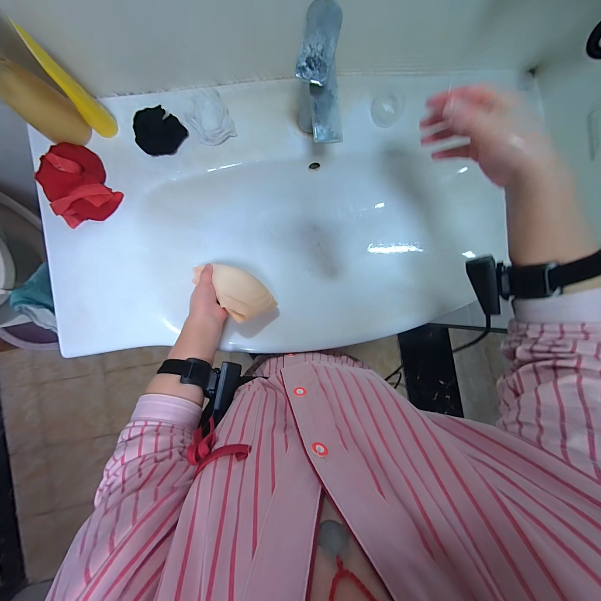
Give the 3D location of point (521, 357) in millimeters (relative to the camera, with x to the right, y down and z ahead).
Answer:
(227, 58, 261)

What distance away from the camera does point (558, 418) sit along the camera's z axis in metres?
0.20

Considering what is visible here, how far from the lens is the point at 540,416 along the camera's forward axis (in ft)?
0.68

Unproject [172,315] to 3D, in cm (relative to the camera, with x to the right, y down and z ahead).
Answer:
(-24.7, 2.8, 49.0)

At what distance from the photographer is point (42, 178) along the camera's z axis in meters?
0.41

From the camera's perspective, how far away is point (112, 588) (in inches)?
6.02

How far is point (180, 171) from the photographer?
479 mm

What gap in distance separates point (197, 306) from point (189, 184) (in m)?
0.25

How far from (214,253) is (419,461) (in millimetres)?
496

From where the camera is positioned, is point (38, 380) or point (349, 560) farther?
point (38, 380)

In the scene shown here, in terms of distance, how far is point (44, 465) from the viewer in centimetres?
123.7

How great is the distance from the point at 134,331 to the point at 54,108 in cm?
36.4

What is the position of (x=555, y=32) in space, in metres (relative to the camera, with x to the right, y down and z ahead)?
(0.490, -0.515, 0.488)

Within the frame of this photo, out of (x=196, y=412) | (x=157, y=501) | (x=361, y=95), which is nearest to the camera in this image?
(x=157, y=501)

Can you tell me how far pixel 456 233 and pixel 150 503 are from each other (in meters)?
0.66

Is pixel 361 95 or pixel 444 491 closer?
pixel 444 491

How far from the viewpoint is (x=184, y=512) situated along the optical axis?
0.19m

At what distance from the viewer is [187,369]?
343 millimetres

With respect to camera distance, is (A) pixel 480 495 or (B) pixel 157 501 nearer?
(A) pixel 480 495

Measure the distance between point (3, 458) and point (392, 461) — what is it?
1998mm

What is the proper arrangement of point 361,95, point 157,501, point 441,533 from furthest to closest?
point 361,95
point 157,501
point 441,533

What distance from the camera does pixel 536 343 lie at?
0.852 feet

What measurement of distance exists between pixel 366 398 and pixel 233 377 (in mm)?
212
